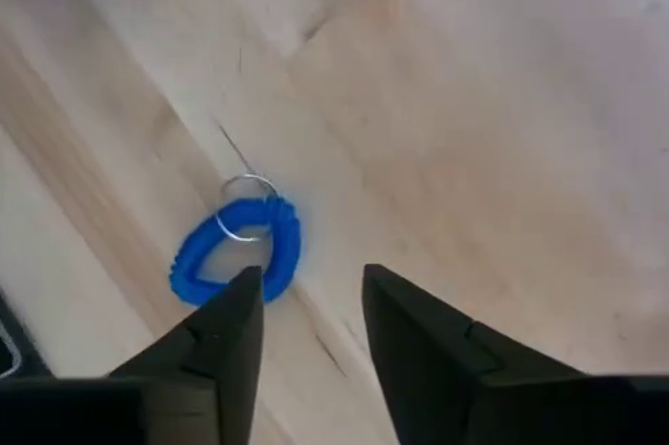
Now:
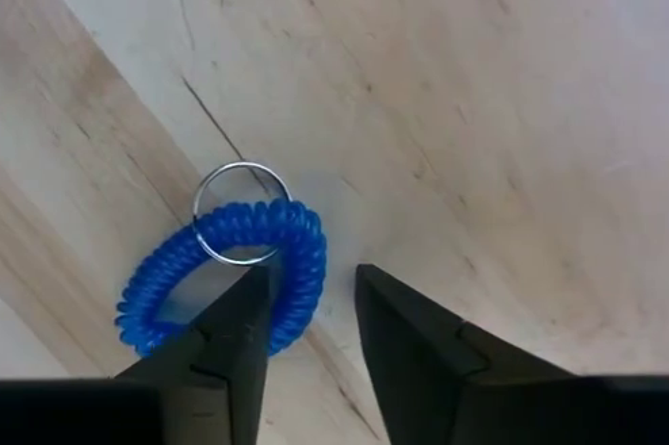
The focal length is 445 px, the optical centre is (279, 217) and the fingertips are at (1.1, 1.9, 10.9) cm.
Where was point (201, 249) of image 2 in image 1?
[221, 231]
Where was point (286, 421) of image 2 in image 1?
[282, 361]
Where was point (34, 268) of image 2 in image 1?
[119, 240]
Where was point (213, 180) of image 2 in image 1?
[230, 185]
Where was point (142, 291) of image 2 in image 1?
[186, 258]
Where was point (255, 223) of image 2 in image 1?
[254, 211]
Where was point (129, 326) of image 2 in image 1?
[177, 281]
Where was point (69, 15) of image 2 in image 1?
[151, 84]
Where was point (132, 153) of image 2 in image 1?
[184, 168]
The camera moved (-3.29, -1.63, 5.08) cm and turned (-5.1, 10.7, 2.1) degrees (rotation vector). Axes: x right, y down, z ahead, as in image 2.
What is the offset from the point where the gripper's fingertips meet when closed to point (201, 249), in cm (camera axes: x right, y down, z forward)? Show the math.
Same point in image 1: (221, 231)
Lens distortion: small
With the camera's turn undone = (221, 231) rotated by (5.1, -10.7, -2.1) degrees = (133, 195)
Shift in x = 133 - 201 = -68 px
Pixels from centre = 133 - 279 = -146 px
Depth = (focal length * move right - pixels from centre * move ahead) / shift = (445 * (-3.29) - (-146) * 5.08) / (-68) = (-1464.05 - (-741.68)) / (-68) = -722.37 / (-68) = 10.6 cm
Right of the camera = (x - centre x) * depth / focal length = (201 - 279) * 10.6 / 445 = -1.9 cm
Down from the camera = (y - centre y) * depth / focal length = (249 - 217) * 10.6 / 445 = 0.8 cm
From the fingertips = (right, down, depth) - fingertips = (-1.9, 0.8, 10.6) - (1.1, 1.9, 10.9) = (-3.0, -1.1, -0.3) cm
Between the fingers? maybe
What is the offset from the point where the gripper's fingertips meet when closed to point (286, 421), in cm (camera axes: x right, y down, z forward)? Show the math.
Same point in image 1: (282, 361)
Lens distortion: small
With the camera's turn undone = (282, 361) rotated by (5.1, -10.7, -2.1) degrees = (204, 321)
Shift in y = 321 - 421 = -100 px
Pixels from centre = 321 - 217 = 104 px
Depth = (focal length * move down - pixels from centre * move ahead) / shift = (445 * (-1.63) - 104 * 5.08) / (-100) = (-725.35 - 528.32) / (-100) = -1253.67 / (-100) = 12.5 cm
Right of the camera = (x - centre x) * depth / focal length = (286 - 279) * 12.5 / 445 = 0.2 cm
Down from the camera = (y - centre y) * depth / focal length = (421 - 217) * 12.5 / 445 = 5.7 cm
From the fingertips = (right, down, depth) - fingertips = (0.2, 5.7, 12.5) - (1.1, 1.9, 10.9) = (-0.9, 3.8, 1.6) cm
Between the fingers? no
